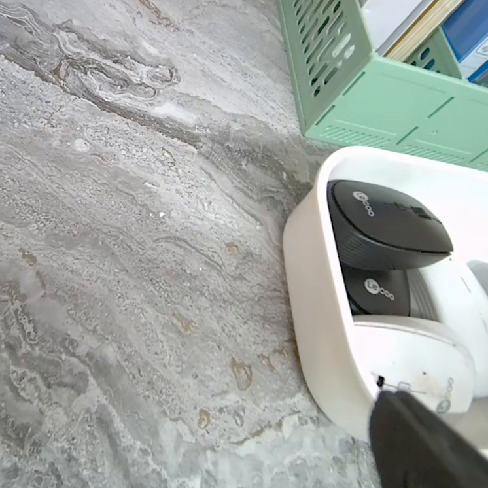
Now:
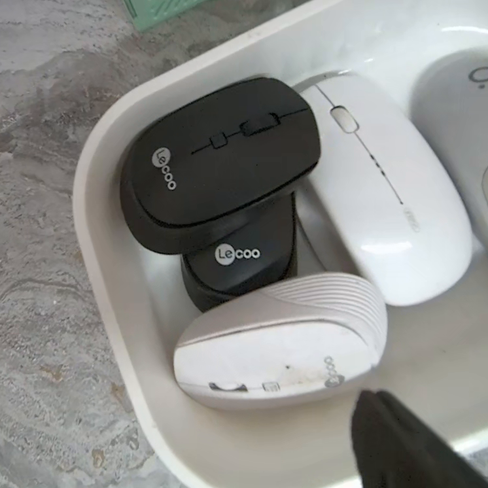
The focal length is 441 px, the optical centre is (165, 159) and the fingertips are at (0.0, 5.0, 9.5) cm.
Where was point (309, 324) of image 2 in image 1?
[447, 345]
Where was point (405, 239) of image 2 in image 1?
[481, 336]
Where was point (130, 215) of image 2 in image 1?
[333, 219]
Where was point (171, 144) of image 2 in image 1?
[366, 192]
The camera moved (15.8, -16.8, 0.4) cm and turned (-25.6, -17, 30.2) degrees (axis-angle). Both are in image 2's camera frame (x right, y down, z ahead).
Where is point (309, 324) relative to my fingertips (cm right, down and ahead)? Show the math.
Match in image 1: (447, 345)
Lens distortion: small
Corrected for the turn = (447, 345) rotated by (25.6, 17, -30.2) degrees = (696, -85)
Shift in y = -85 - 324 = -409 px
Pixels from centre = -85 - 159 = -244 px
Depth = (focal length * move down - pixels from centre * move ahead) / shift = (441 * (-16.8) - (-244) * 0.4) / (-409) = (-7408.8 - (-97.6)) / (-409) = -7311.2 / (-409) = 17.9 cm
Right of the camera ~ 5.9 cm
Down from the camera ~ 6.3 cm
Offset = (right, down, depth) - fingertips = (5.9, 6.3, 17.9) - (0.0, 5.0, 9.5) = (5.9, 1.3, 8.4) cm
Is that point where the fingertips would close? no
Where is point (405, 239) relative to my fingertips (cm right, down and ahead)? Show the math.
Match in image 1: (481, 336)
Lens distortion: small
Corrected for the turn = (481, 336) rotated by (25.6, 17, -30.2) degrees = (755, -127)
Shift in y = -127 - 239 = -366 px
Pixels from centre = -127 - 159 = -286 px
Depth = (focal length * move down - pixels from centre * move ahead) / shift = (441 * (-16.8) - (-286) * 0.4) / (-366) = (-7408.8 - (-114.4)) / (-366) = -7294.4 / (-366) = 19.9 cm
Right of the camera ~ 10.9 cm
Down from the camera ~ 3.3 cm
Offset = (right, down, depth) - fingertips = (10.9, 3.3, 19.9) - (0.0, 5.0, 9.5) = (10.9, -1.7, 10.4) cm
Is that point where the fingertips would close? no
